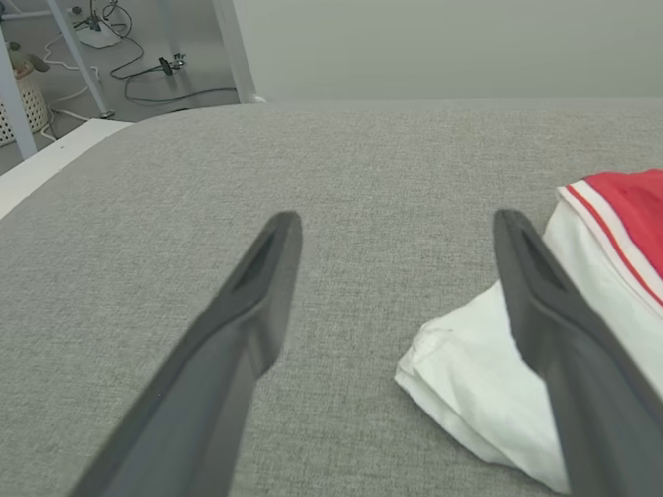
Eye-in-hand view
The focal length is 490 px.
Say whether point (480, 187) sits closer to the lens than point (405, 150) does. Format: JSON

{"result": true}

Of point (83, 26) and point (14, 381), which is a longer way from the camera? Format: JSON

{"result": "point (83, 26)"}

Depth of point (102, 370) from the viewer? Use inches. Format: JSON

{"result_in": 8.8}

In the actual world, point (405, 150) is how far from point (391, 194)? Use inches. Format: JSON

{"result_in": 2.0}

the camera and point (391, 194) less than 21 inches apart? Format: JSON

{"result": true}

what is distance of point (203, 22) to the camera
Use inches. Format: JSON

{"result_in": 72.0}

